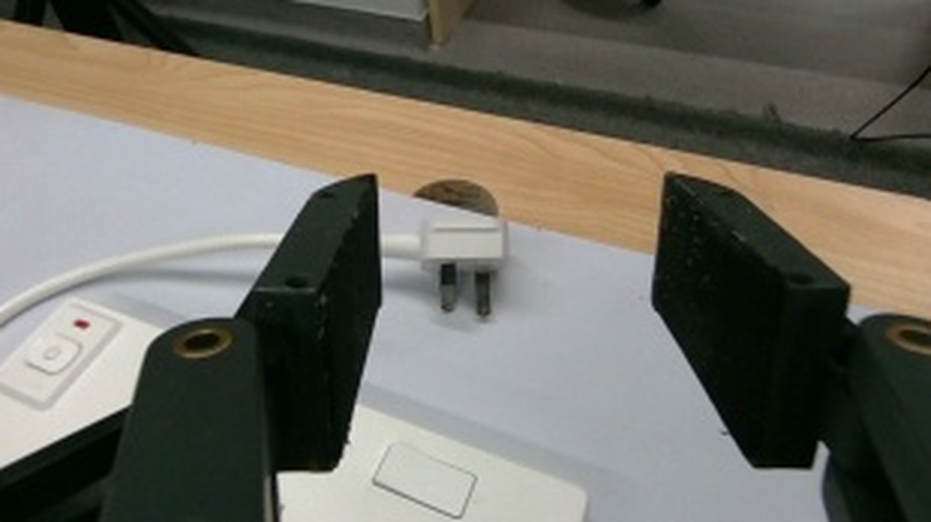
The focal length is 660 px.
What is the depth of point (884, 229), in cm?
32.4
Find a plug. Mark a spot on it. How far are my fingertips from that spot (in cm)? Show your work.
Where the fingertips would meet: pixel (516, 220), depth ≈ 11.2 cm
Plug: pixel (463, 241), depth ≈ 26.0 cm
Forward = object depth - fingertip depth = 26.0 - 11.2 = 14.8 cm
Right of the fingertips ≈ -0.9 cm
Down from the fingertips ≈ 1.7 cm
Straight-line distance = sqrt(forward^2 + right^2 + down^2) = sqrt(14.8^2 + (-0.9)^2 + 1.7^2) = 14.9 cm
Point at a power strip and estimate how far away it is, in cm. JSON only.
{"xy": [418, 487], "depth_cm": 19.9}
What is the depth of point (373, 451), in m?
0.21
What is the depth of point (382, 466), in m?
0.20
